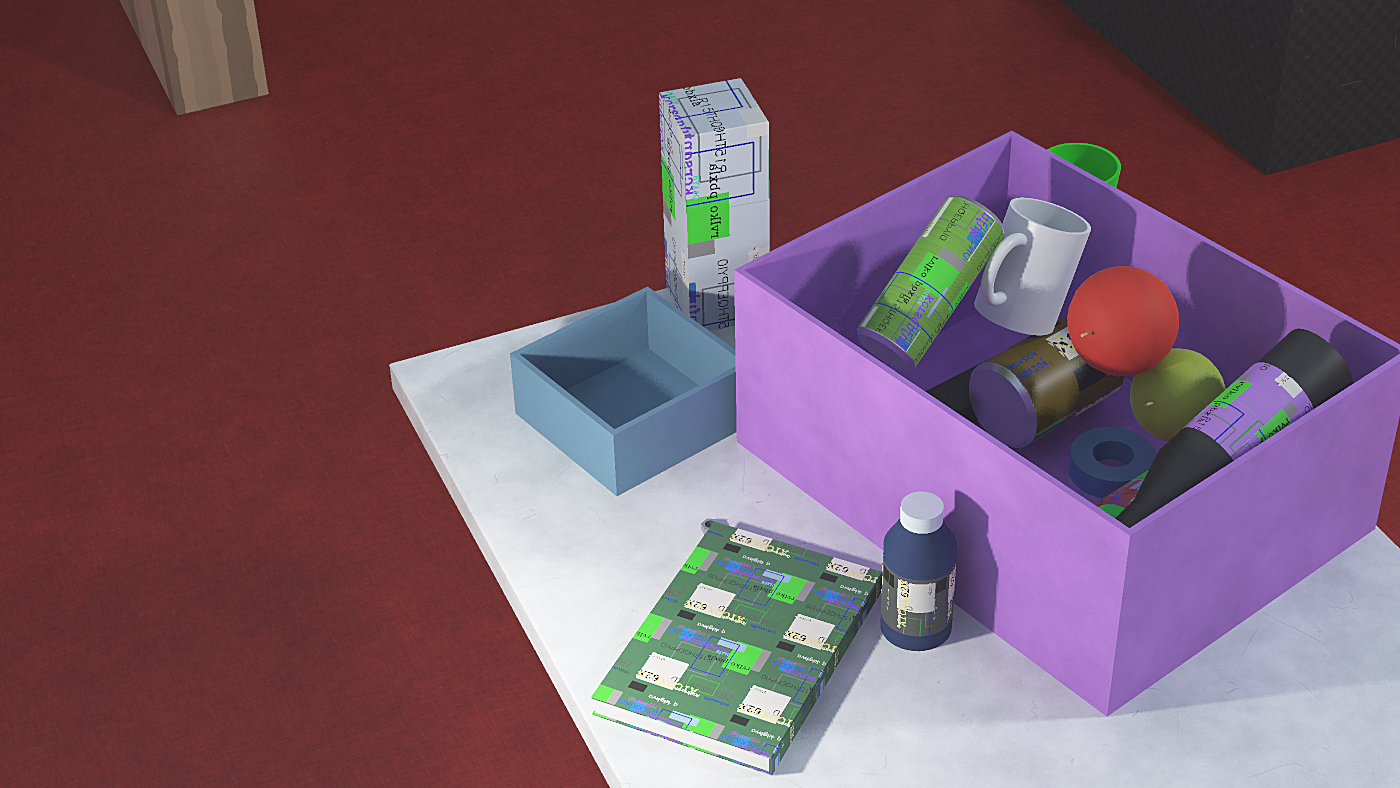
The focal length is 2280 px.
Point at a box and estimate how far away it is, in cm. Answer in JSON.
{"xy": [712, 194], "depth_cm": 187.3}
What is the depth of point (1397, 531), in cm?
278.0
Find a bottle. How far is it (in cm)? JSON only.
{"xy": [1243, 418], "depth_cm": 160.4}
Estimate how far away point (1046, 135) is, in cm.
350.3
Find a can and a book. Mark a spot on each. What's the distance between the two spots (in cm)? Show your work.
Can: pixel (930, 282), depth ≈ 171.9 cm
Book: pixel (739, 647), depth ≈ 163.3 cm
Offset in the image plane ≈ 30.3 cm
Depth offset = 171.9 - 163.3 = 8.6 cm
Distance = √(offset in the image plane² + depth offset²) = √(30.3² + 8.6²) = 31.5 cm
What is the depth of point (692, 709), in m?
1.586
